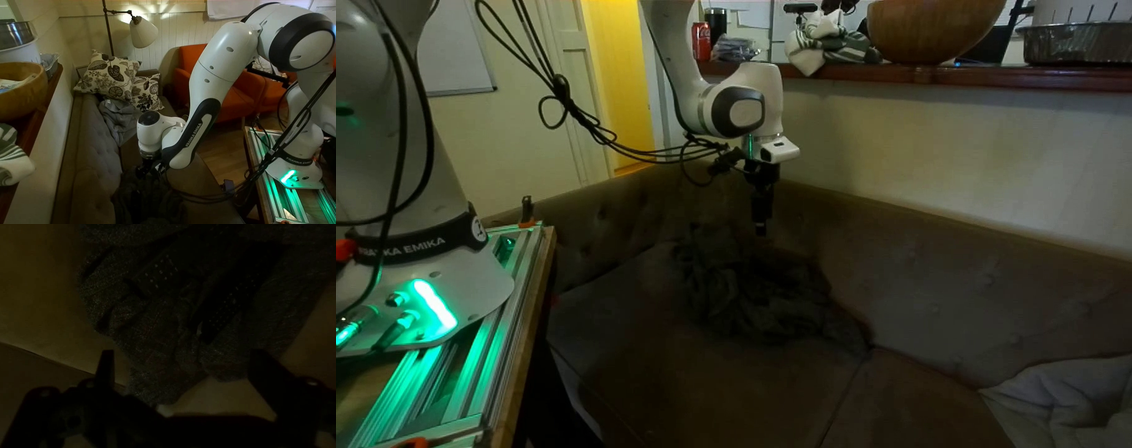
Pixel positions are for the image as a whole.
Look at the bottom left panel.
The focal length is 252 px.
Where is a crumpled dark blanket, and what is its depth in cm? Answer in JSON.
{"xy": [152, 328], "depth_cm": 38.1}
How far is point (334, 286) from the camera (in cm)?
34.0
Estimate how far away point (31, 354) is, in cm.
51.8
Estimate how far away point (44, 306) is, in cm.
44.8
